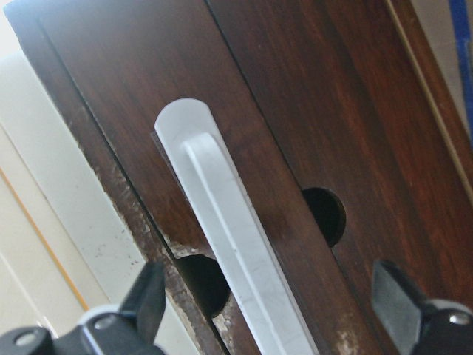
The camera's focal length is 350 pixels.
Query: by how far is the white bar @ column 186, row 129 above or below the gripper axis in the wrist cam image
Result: up: 2.3 inches
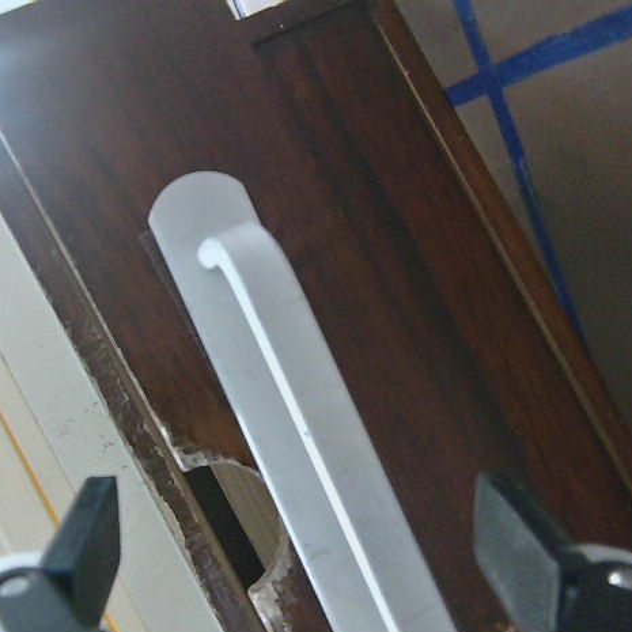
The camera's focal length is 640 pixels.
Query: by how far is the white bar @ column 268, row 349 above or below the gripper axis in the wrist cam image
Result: up: 1.3 inches
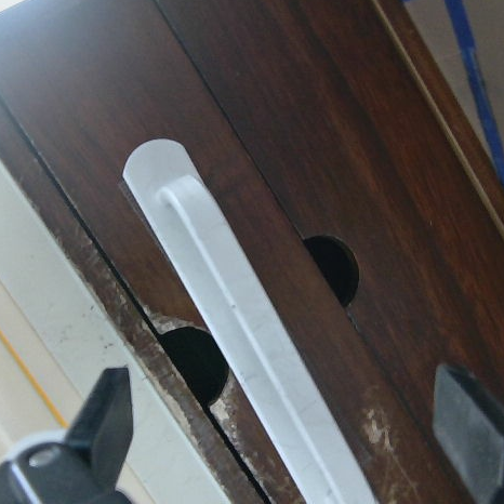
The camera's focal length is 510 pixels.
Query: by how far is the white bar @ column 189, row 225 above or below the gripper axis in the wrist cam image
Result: up: 1.5 inches
